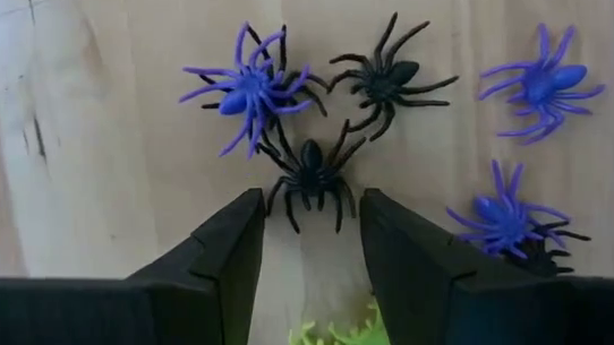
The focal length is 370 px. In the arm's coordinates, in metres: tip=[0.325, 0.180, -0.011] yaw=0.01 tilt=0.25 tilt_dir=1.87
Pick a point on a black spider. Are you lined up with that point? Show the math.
Black spider: pixel (310, 171)
Where the gripper would land: (316, 208)
Offset right in the picture ~ -0.001 m
Offset up in the picture ~ 0.011 m
Picture right, in the arm's axes = (cos(yaw), sin(yaw)) = (cos(0.01), sin(0.01)) = (1.000, 0.010)
Picture up, in the arm's axes = (-sin(yaw), cos(yaw)) = (-0.010, 1.000)
Move = offset right * picture right + offset up * picture up = -0.001 * (1.000, 0.010) + 0.011 * (-0.010, 1.000) = (-0.001, 0.011) m
Target = tip + move = (0.325, 0.180) + (-0.001, 0.011) = (0.324, 0.191) m
Distance to move = sqrt((-0.001)**2 + 0.011**2) = 0.011 m
Lined up (within 0.02 m)? 0.011 < 0.02, so yes
